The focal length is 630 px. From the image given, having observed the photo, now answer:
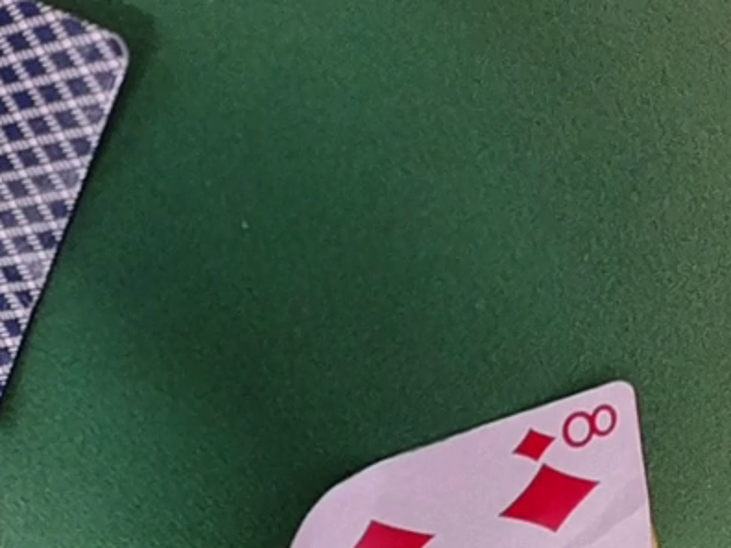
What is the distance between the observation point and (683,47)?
0.253ft

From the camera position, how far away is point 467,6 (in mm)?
73

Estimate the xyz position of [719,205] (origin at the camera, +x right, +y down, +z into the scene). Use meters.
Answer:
(0.052, -0.011, 0.082)

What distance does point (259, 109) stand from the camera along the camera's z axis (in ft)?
0.237

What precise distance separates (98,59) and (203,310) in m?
0.033

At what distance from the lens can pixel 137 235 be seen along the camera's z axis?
7.3 cm

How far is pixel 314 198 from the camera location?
7.5cm

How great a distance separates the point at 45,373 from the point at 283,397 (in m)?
0.032

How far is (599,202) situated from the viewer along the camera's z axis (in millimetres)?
80

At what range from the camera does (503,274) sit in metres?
0.080

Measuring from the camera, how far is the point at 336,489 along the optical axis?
83mm

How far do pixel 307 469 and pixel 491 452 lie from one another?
26 millimetres

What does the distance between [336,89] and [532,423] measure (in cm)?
5.1

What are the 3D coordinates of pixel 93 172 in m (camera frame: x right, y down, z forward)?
(-0.033, -0.013, 0.071)

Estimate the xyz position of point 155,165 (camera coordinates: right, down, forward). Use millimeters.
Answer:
(-25, -13, 72)

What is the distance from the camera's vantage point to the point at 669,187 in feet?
0.265

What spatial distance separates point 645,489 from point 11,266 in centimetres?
9.7
